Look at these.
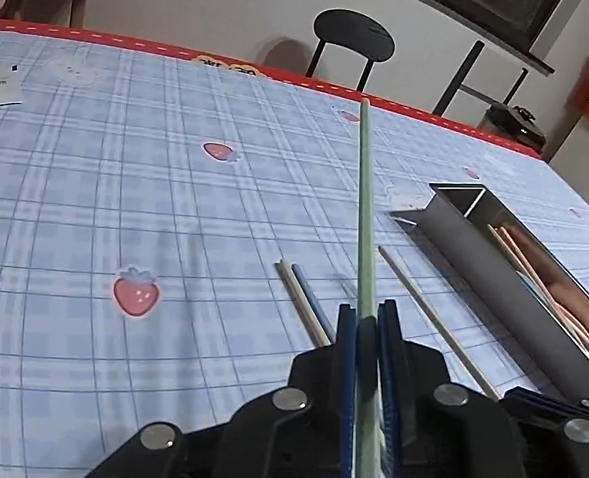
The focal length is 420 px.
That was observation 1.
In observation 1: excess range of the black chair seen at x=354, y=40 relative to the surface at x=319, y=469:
101.2 cm.
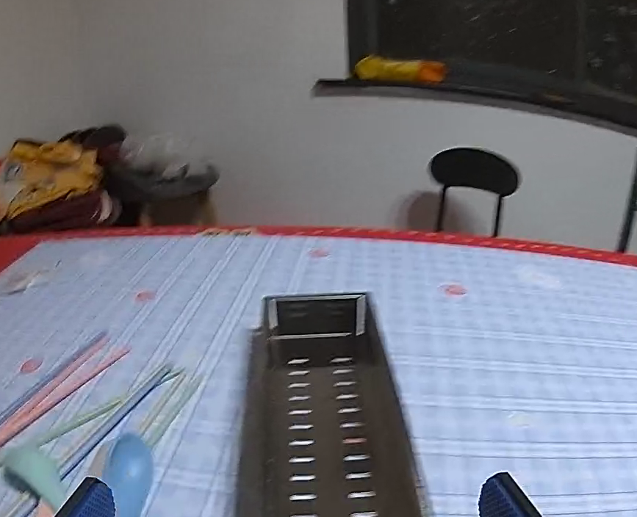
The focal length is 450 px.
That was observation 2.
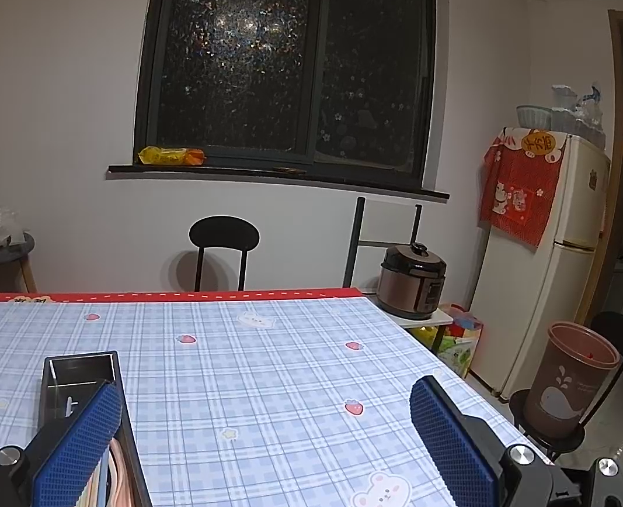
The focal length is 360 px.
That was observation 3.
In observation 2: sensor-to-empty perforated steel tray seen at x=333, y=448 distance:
29.0 cm.
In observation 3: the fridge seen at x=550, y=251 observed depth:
140.2 cm.
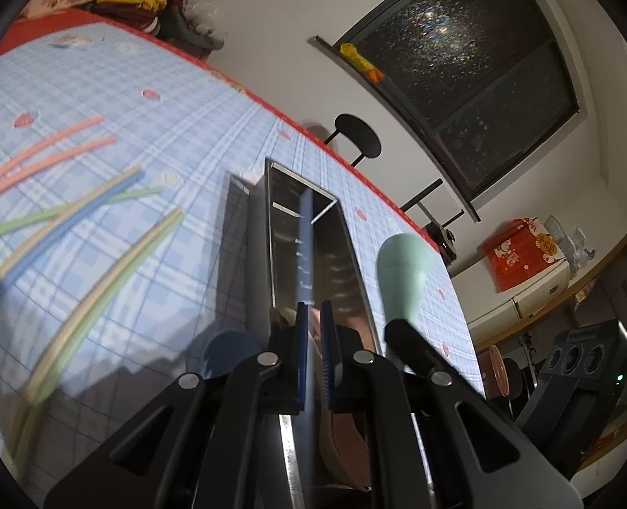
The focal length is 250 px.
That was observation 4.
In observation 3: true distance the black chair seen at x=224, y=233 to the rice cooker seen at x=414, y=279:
74.4 cm.
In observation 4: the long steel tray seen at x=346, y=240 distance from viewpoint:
23.2 cm.
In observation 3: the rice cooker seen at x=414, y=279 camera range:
137.4 cm.
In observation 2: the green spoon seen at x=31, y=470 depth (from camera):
23.1 cm.
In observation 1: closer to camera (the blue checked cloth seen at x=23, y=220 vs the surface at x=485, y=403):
The surface at x=485, y=403.
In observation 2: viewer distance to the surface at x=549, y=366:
36.9 cm.
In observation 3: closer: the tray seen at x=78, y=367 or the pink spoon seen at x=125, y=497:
The pink spoon.
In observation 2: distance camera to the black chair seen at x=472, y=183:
114.3 cm.
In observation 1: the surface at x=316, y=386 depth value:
8.8 cm.
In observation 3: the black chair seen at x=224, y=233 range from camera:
121.3 cm.
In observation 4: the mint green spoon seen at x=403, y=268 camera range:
14.4 cm.
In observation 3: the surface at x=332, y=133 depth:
160.2 cm.
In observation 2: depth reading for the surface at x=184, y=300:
48.4 cm.
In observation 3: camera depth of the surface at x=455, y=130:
170.3 cm.
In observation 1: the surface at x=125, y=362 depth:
17.5 cm.
